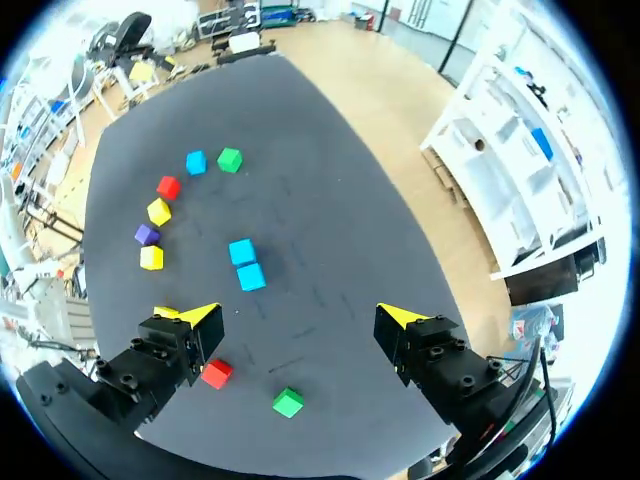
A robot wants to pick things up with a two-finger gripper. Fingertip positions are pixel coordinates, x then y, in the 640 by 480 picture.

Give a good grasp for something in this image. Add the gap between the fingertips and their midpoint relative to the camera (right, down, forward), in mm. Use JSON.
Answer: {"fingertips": [[218, 171], [243, 156]], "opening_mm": 54, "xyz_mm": [-137, -127, 355]}

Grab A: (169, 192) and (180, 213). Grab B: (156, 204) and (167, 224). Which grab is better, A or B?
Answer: B

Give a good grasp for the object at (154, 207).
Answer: [[151, 223], [172, 205]]

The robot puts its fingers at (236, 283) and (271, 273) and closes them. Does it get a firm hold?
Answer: Yes

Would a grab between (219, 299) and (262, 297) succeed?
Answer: No

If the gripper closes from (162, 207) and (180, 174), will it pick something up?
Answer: No

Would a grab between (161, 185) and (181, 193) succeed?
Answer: Yes

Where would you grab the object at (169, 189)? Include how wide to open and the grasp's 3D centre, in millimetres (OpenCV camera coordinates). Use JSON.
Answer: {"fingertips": [[155, 189], [189, 186]], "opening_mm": 82, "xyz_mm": [-253, -84, 333]}

